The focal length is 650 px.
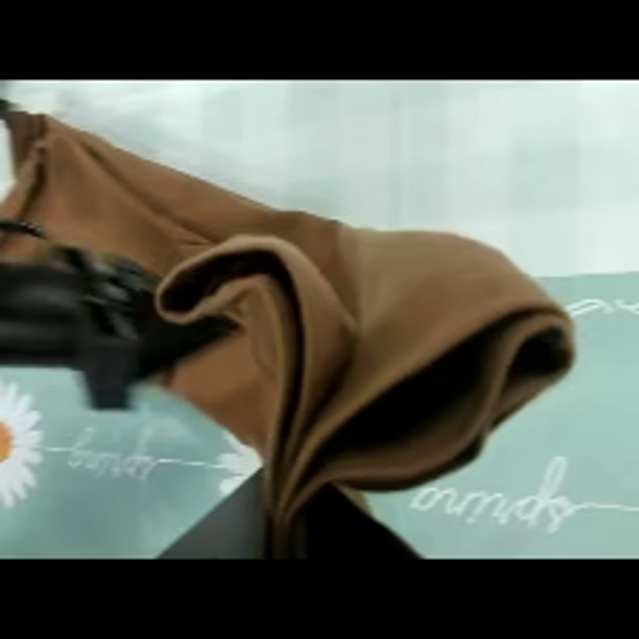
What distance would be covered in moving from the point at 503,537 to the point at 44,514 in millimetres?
399

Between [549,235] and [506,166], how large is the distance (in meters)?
0.052

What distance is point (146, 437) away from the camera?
541mm

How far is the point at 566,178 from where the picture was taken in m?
0.396

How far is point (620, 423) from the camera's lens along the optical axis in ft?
1.242

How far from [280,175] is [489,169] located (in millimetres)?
152

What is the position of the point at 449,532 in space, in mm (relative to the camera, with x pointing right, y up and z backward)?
(113, -116, -429)

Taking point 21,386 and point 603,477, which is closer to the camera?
point 603,477

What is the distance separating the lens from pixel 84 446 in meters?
0.575

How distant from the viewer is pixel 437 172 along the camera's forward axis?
43.3cm

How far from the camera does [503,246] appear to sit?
1.357 ft

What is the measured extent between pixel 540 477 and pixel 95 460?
361mm

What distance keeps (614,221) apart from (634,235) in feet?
0.045

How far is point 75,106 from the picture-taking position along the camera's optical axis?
0.592 m

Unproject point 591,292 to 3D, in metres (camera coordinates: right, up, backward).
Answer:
(0.186, 0.037, -0.388)

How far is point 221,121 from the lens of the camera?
516mm

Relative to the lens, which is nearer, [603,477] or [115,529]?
[603,477]

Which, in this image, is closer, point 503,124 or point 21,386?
point 503,124

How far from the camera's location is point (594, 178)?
1.275 feet

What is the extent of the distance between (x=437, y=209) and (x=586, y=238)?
93mm

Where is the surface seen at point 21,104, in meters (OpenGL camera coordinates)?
(-0.245, 0.241, -0.629)
